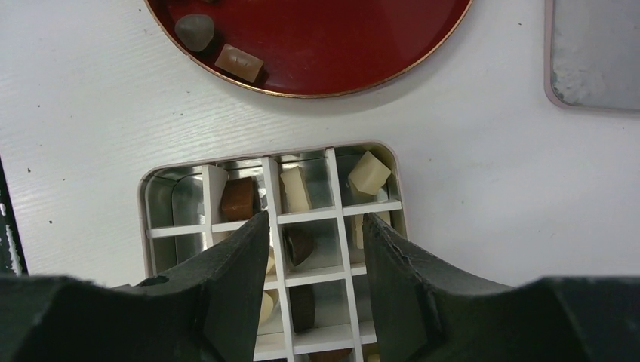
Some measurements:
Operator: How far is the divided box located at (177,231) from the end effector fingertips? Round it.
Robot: 12 centimetres
